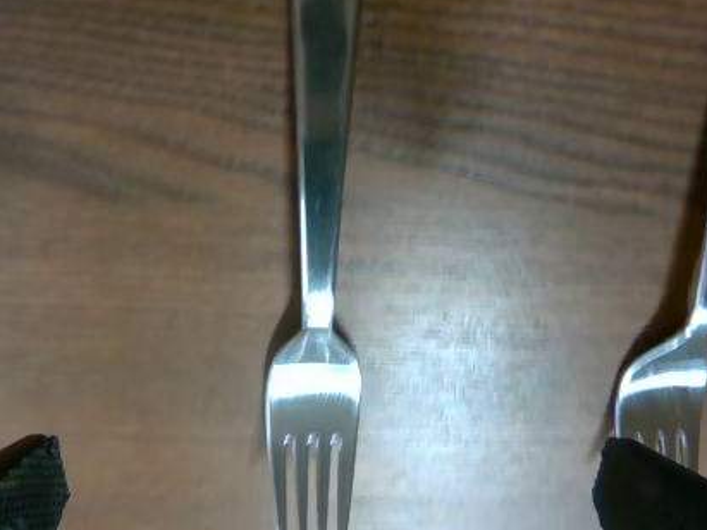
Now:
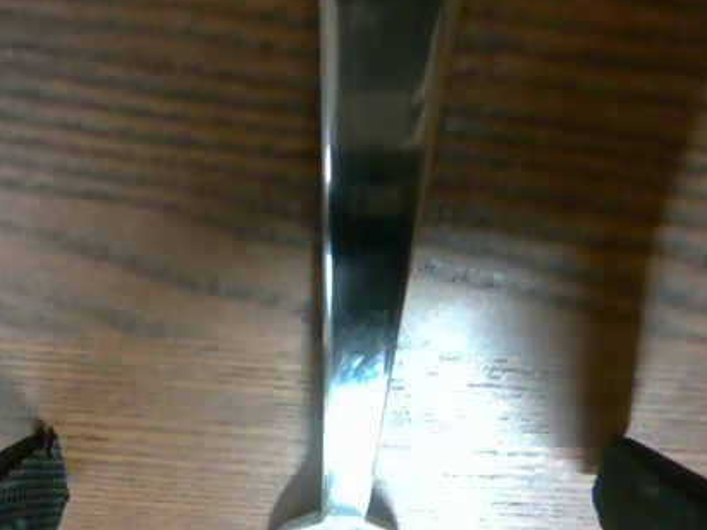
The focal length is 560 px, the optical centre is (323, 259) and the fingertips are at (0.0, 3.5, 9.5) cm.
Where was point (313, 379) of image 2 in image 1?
[293, 232]
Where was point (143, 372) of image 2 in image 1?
[183, 232]
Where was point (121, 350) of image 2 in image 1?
[168, 214]
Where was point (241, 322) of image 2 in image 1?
[246, 190]
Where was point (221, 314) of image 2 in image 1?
[232, 183]
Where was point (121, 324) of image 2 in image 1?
[171, 192]
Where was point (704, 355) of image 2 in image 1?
[540, 210]
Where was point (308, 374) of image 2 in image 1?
[290, 228]
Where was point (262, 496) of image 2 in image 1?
[261, 334]
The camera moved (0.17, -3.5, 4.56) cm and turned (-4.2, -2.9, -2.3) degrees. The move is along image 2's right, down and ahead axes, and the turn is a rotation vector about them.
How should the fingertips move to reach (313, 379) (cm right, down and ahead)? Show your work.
Same point in image 1: (293, 232)
Lens distortion: small
Corrected for the turn = (293, 232) rotated by (4.2, 2.9, 2.3) degrees = (323, 190)
Shift in y = 190 − 379 = -189 px
Pixels from centre = 190 − 259 = -69 px
Depth = (focal length × move down − pixels from centre × move ahead) / shift = (560 × (-3.5) − (-69) × 4.56) / (-189) = (-1960 − (-314.64)) / (-189) = -1645.36 / (-189) = 8.7 cm
Right of the camera = (x − centre x) × depth / focal length = (313 − 323) × 8.7 / 560 = -0.2 cm
Down from the camera = (y − centre y) × depth / focal length = (379 − 259) × 8.7 / 560 = 1.9 cm
Offset = (right, down, depth) − fingertips = (-0.2, 1.9, 8.7) − (0.0, 3.5, 9.5) = (-0.2, -1.6, -0.8) cm
Would closing now pinch that exact spot? no
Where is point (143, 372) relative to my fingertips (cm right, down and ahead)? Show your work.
Same point in image 1: (183, 232)
Lens distortion: small
Corrected for the turn = (183, 232) rotated by (4.2, 2.9, 2.3) degrees = (214, 186)
Shift in y = 186 − 372 = -186 px
Pixels from centre = 186 − 259 = -73 px
Depth = (focal length × move down − pixels from centre × move ahead) / shift = (560 × (-3.5) − (-73) × 4.56) / (-186) = (-1960 − (-332.88)) / (-186) = -1627.12 / (-186) = 8.7 cm
Right of the camera = (x − centre x) × depth / focal length = (143 − 323) × 8.7 / 560 = -2.8 cm
Down from the camera = (y − centre y) × depth / focal length = (372 − 259) × 8.7 / 560 = 1.8 cm
Offset = (right, down, depth) − fingertips = (-2.8, 1.8, 8.7) − (0.0, 3.5, 9.5) = (-2.8, -1.7, -0.8) cm
Would closing now pinch that exact spot? no
